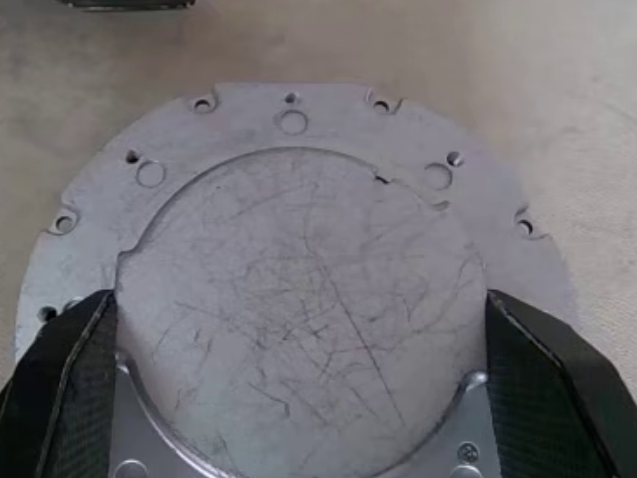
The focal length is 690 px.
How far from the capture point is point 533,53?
0.169m

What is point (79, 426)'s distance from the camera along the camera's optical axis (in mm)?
75

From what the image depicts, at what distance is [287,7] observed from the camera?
0.165 metres

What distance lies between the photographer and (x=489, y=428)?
0.332ft

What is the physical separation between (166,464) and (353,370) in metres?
0.030

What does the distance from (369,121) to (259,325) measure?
4.0cm

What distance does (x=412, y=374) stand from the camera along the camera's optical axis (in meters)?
0.102

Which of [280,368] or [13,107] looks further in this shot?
[13,107]

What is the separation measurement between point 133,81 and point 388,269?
80 mm

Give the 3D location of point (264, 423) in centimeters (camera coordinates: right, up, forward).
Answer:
(-0.8, -2.6, 9.7)

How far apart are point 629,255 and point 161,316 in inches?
3.92

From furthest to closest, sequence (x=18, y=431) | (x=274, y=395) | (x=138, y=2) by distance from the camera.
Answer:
(x=138, y=2), (x=274, y=395), (x=18, y=431)

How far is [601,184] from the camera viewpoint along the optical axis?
15.6 centimetres

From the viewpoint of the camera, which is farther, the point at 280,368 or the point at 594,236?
the point at 594,236

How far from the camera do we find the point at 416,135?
0.119 metres

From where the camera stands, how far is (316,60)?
160mm

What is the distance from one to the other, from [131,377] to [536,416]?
5.4 centimetres

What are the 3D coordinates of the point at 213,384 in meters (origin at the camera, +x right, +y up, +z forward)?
(-0.015, -0.021, 0.098)

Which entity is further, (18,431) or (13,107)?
(13,107)

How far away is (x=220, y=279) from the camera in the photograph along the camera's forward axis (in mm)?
103

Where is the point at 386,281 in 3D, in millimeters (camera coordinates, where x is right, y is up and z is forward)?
(10, -6, 106)

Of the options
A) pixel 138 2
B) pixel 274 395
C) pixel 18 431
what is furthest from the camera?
pixel 138 2

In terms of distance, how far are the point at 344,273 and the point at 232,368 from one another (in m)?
0.022
